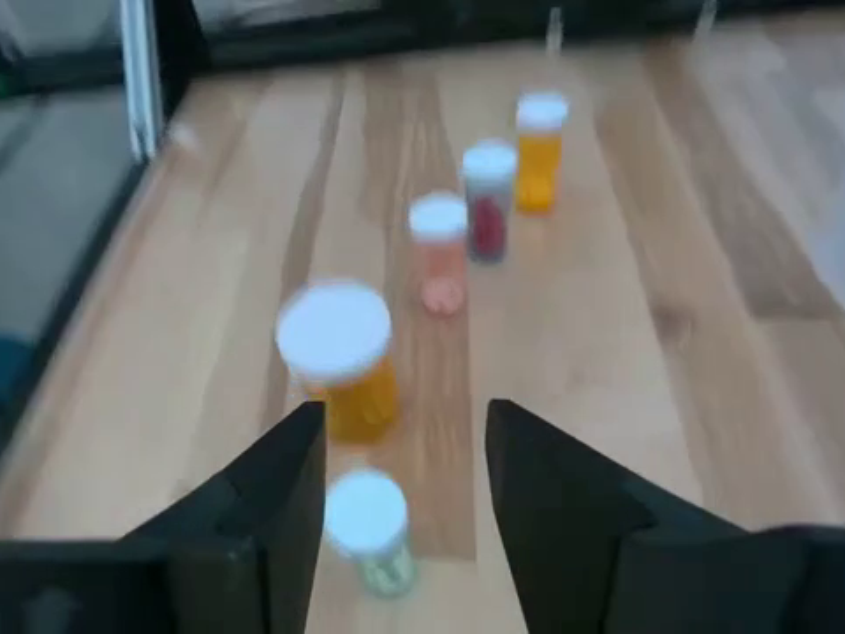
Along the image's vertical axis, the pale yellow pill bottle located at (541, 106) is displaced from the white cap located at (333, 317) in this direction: up.
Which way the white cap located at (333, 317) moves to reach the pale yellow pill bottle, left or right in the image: right.
